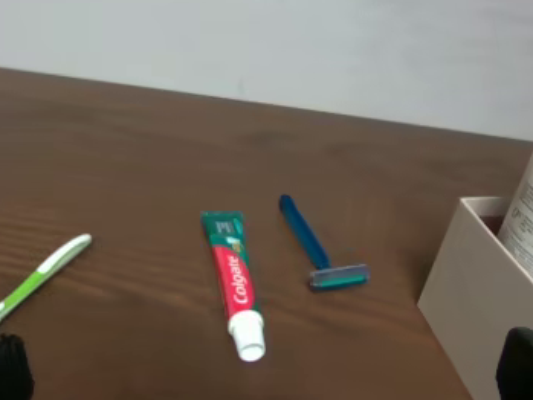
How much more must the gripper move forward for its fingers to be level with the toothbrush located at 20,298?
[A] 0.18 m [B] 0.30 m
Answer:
A
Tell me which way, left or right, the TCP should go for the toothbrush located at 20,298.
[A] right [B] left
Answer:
B
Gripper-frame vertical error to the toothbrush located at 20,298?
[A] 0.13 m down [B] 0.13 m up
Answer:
A
